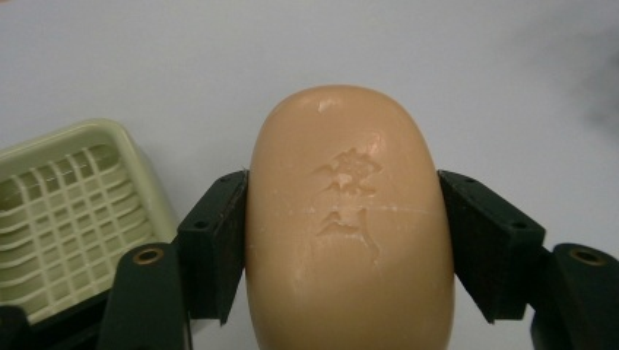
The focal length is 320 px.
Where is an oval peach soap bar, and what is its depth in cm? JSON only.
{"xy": [349, 245], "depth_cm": 7.1}
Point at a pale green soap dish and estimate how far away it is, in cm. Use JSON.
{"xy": [85, 209], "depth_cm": 16.6}
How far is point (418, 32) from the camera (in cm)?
28.7
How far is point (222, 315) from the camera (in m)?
0.071
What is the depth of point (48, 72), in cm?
23.2
